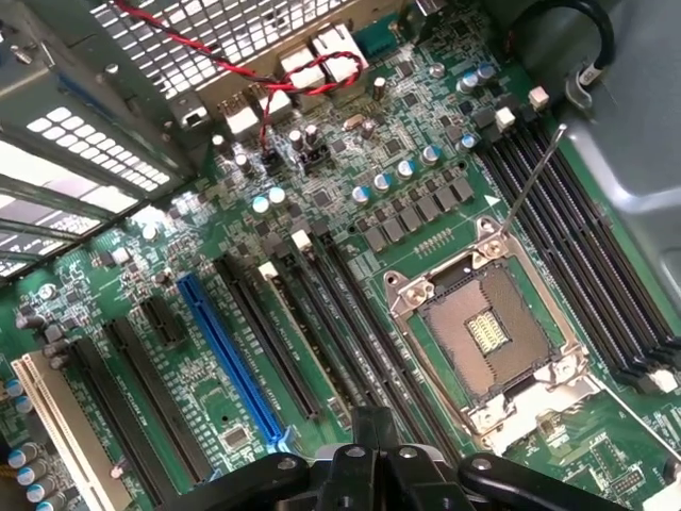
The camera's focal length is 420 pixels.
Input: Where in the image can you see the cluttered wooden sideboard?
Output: I can't find the cluttered wooden sideboard in this picture.
Input: How far is the CPU socket at pixel (484, 331) from where the picture was taken?
Output: The CPU socket at pixel (484, 331) sits about 21.3 centimetres away.
